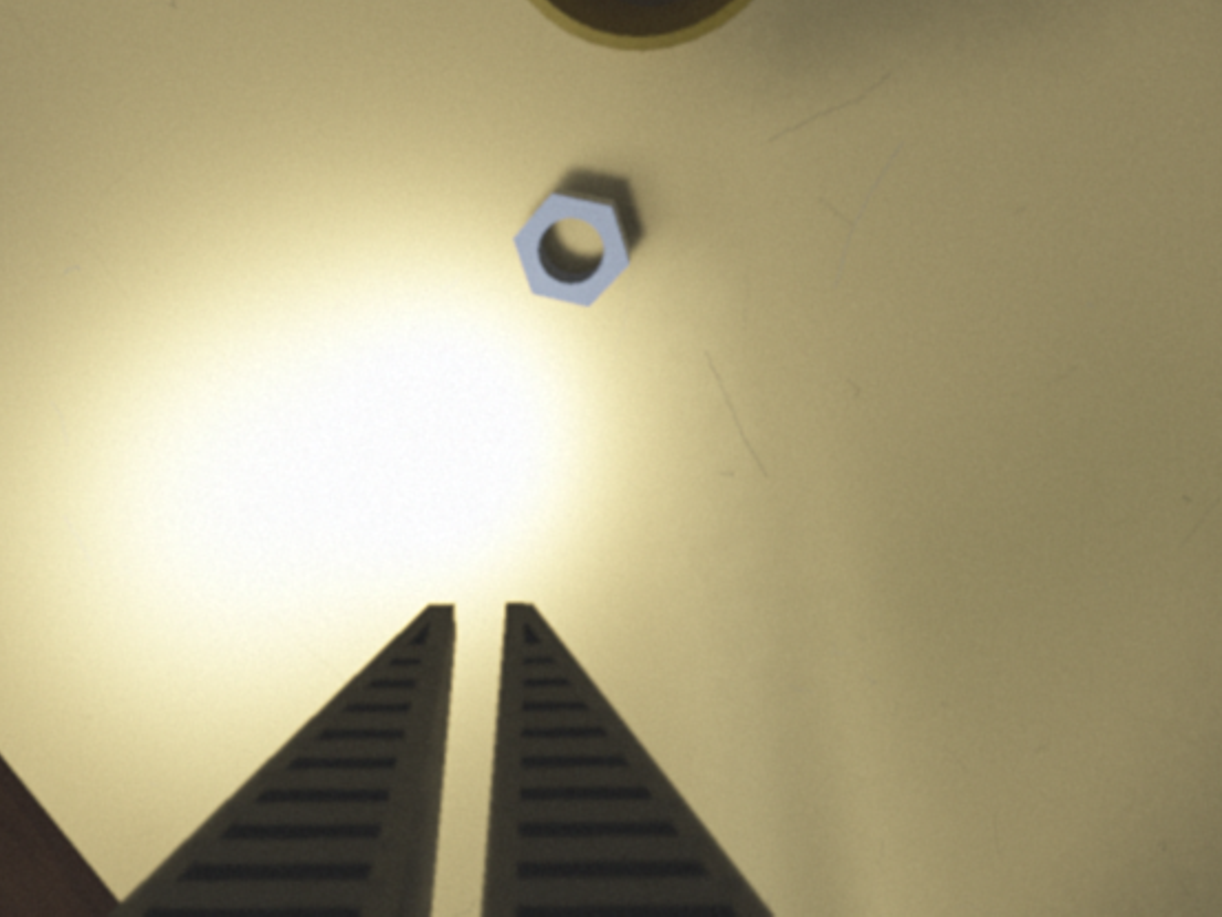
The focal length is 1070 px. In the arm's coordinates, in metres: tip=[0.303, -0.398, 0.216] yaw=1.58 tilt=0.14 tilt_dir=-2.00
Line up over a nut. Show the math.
Nut: at (564, 281)
Going straight down, the gripper lands at: (580, 331)
Error right in the picture: about -0.004 m
Error up in the picture: about 0.020 m
Picture right, in the arm's axes = (cos(yaw), sin(yaw)) = (cos(1.58), sin(1.58)) = (-0.009, 1.000)
Picture up, in the arm's axes = (-sin(yaw), cos(yaw)) = (-1.000, -0.009)
Move = error right * picture right + error up * picture up = -0.004 * (-0.009, 1.000) + 0.020 * (-1.000, -0.009) = (-0.020, -0.004) m
Goal = tip + move = (0.303, -0.398) + (-0.020, -0.004) = (0.283, -0.402) m
Length of the move = sqrt((-0.020)^2 + (-0.004)^2) = 0.02040 m
Lined up before the move (within 0.02 m)? 0.02040 >= 0.02, so no
